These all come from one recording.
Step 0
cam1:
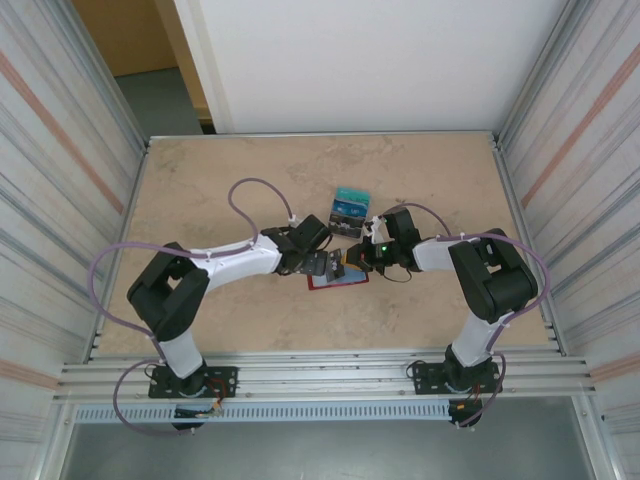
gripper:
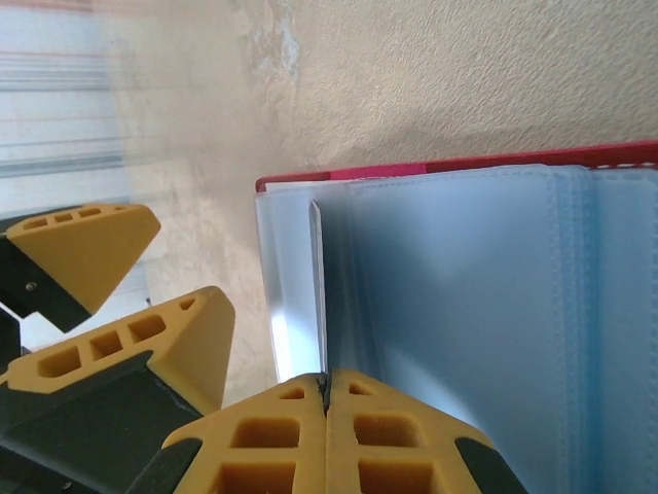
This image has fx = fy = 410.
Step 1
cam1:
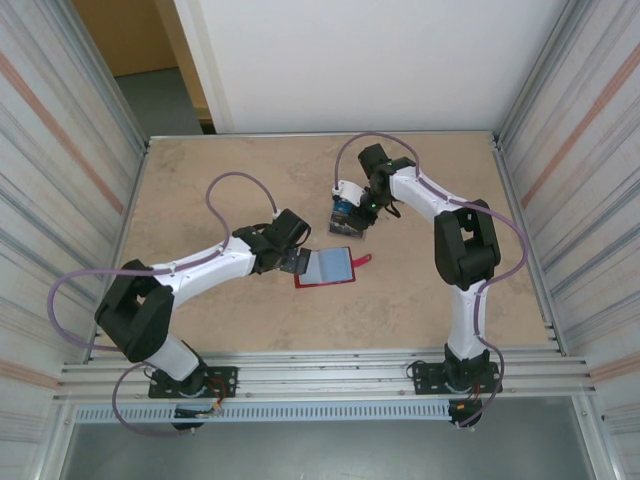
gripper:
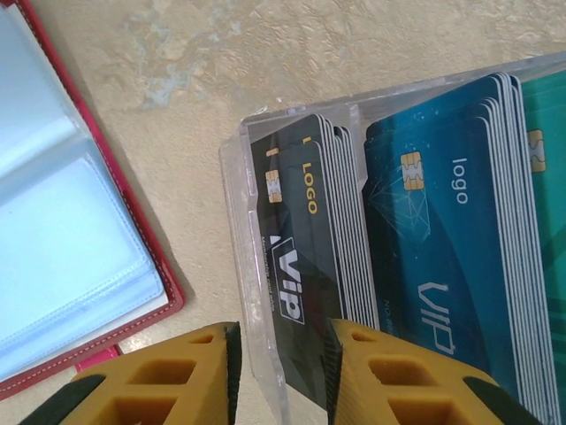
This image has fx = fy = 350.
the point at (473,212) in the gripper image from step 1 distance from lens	8.1cm.
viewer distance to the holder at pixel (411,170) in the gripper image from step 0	10.1cm.
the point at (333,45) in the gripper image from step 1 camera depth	14.6cm.
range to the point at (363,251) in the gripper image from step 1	9.8cm.
